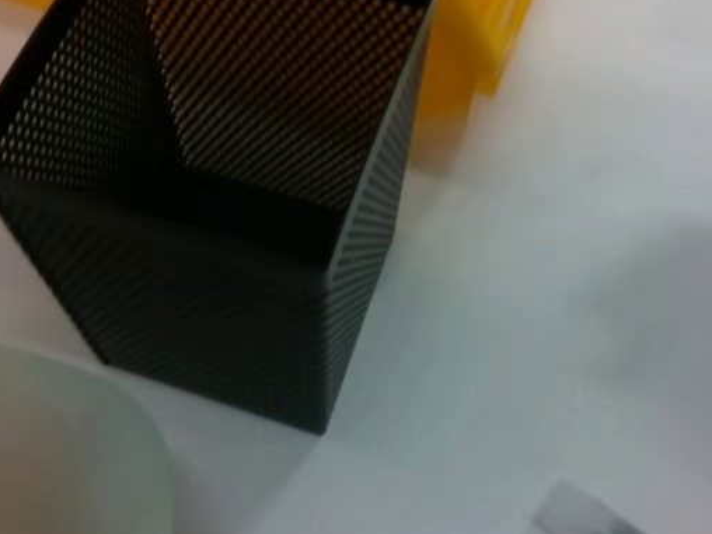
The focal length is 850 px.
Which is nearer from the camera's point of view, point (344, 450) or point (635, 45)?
point (344, 450)

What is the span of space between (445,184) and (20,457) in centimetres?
15.8

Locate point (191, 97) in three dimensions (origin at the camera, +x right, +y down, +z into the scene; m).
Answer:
(-0.046, -0.047, 0.238)

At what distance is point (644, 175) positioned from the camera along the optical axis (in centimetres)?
29.3

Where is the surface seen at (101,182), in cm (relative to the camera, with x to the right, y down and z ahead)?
(-6.4, -2.1, 21.4)

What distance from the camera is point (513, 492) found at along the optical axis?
0.789 ft

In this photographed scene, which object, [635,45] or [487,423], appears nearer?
[487,423]

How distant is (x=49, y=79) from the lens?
0.177m

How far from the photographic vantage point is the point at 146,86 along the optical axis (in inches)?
8.77

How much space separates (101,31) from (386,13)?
0.209ft

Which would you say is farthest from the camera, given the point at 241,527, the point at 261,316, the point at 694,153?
the point at 694,153

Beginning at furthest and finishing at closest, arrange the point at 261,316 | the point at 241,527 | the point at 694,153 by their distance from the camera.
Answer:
1. the point at 694,153
2. the point at 241,527
3. the point at 261,316

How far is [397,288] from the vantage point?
0.270 meters

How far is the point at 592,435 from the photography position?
0.818ft

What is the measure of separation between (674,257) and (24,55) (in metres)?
0.204

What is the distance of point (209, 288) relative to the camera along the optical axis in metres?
0.171

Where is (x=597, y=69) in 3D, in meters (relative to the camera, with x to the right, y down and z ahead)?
(0.086, -0.071, 0.314)

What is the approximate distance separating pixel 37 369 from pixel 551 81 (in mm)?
205

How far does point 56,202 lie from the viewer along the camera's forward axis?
15.5cm

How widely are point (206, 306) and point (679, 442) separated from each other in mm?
148

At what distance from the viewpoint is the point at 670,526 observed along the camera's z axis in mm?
238

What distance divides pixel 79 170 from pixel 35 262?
27 millimetres

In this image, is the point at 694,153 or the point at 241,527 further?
the point at 694,153
